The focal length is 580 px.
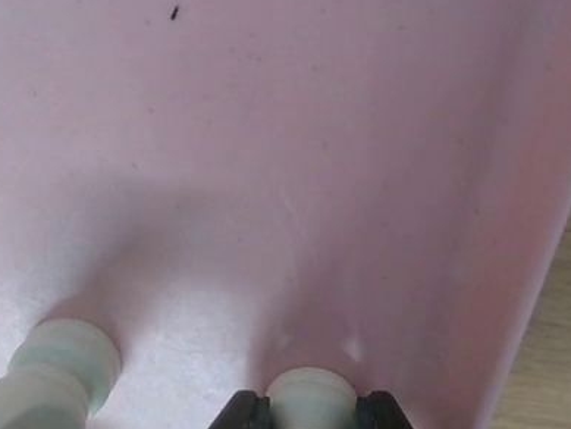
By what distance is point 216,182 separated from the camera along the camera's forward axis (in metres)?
0.09

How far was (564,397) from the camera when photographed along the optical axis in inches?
3.81

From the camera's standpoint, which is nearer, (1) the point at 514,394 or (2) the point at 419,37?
(2) the point at 419,37

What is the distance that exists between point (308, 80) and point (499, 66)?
2.5cm

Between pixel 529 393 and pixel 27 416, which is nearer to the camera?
pixel 27 416

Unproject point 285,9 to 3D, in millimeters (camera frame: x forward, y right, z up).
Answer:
(75, 0, 27)

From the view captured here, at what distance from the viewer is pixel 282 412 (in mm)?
87

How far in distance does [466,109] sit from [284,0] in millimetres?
28

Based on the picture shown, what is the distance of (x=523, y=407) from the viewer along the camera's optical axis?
98 mm

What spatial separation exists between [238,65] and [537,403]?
0.08 meters

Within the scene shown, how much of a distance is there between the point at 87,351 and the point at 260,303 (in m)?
0.03

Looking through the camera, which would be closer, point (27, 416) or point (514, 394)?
point (27, 416)

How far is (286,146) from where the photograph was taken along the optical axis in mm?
82

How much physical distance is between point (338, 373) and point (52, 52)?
0.07m

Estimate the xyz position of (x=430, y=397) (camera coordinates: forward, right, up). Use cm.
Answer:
(9.5, 2.4, -3.1)

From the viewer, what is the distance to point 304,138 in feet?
0.27

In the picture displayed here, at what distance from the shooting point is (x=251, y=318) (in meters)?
0.09

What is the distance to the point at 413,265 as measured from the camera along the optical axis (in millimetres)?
87

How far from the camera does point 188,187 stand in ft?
0.28

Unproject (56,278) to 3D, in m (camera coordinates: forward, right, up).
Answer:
(0.094, -0.037, -0.010)

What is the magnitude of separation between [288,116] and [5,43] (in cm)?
4.0
